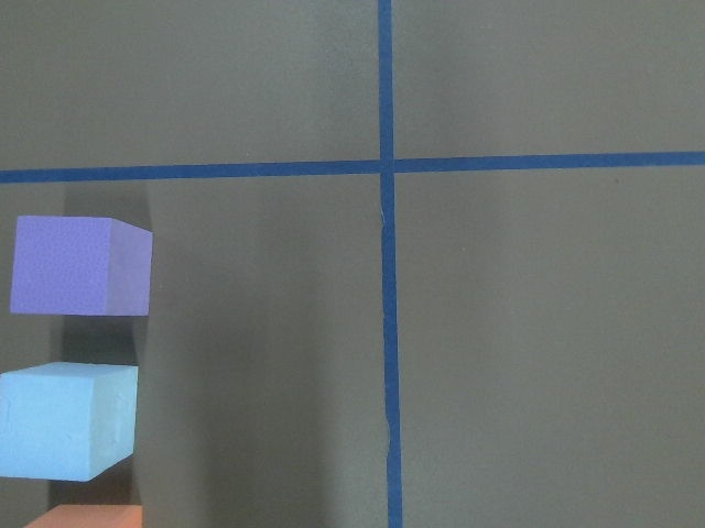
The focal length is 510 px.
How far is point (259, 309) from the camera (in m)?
0.37
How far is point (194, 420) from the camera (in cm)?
36.1
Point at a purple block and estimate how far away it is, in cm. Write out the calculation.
Pixel: (79, 264)
Endpoints: (79, 314), (83, 217)
Span in pixels = √((83 − 79)² + (314 − 217)²) = 97 px
Physical span ≈ 6.0 cm
Distance = focal length × physical span ÷ span in pixels = 510 × 6.0 ÷ 97 = 31.5 cm
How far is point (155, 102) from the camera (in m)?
0.38
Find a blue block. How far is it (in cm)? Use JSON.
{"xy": [67, 413], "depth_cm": 30.3}
